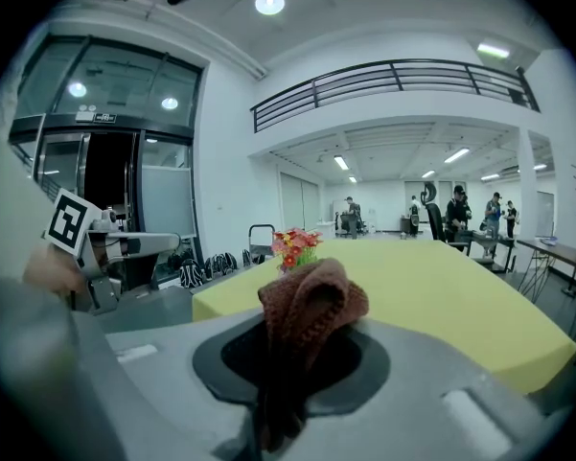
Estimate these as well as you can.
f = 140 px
**Which has the lower depth value, the point at (254,168) or the flower pot @ (294,250)?**
the flower pot @ (294,250)

**How far is it from the flower pot @ (294,250) over to the point at (221,140) (meters)?**
~3.08 m

**What's the 3D distance the point at (178,209) to the point at (193,145) (meters)?**
~1.21 m

